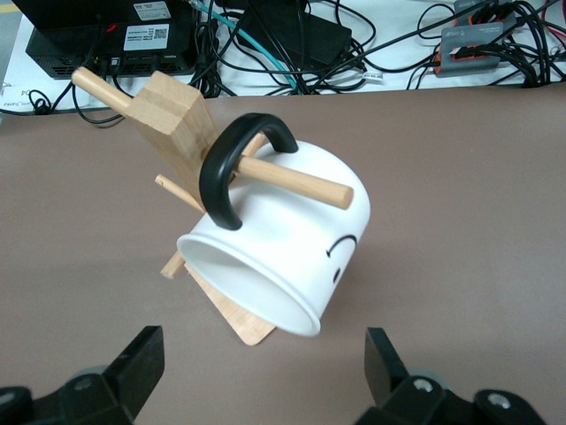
need distance the point at (398, 183) to the point at (415, 70)
In inches, please. 8.3 inches
Locate the rack with one point. (177, 124)
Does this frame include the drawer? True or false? false
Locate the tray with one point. no tray in view
